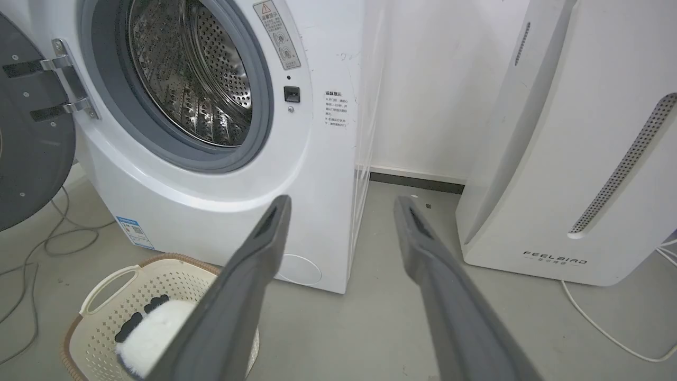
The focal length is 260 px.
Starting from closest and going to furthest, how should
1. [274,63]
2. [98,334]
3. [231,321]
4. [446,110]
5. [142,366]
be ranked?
[231,321] → [274,63] → [142,366] → [98,334] → [446,110]

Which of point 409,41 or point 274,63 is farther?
point 409,41

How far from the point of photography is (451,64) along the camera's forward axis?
728 millimetres

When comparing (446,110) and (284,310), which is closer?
(284,310)

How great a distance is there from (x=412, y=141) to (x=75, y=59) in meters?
0.85

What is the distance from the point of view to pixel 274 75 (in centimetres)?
36.3

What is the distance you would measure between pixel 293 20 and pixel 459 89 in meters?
0.62

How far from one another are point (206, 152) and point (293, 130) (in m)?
0.25

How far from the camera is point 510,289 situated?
657mm

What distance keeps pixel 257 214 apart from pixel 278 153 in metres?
0.14

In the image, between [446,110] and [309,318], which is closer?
[309,318]

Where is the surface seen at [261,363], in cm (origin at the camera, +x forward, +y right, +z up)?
(51.8, -15.1, -35.5)

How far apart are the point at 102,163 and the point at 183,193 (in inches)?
7.04

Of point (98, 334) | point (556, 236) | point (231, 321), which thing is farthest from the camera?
point (556, 236)

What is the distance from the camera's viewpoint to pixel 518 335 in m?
0.56

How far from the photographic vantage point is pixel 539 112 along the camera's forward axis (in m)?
0.47

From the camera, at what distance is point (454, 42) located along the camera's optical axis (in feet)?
2.28

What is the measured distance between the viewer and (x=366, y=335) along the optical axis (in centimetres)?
56.9

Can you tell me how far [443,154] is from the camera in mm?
887

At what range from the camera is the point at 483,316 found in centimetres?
6.4

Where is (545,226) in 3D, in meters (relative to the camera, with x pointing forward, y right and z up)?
(0.559, 0.460, -0.084)

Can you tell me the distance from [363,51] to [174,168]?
0.44 m

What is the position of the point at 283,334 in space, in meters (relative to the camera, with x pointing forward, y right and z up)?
(0.567, -0.116, -0.321)
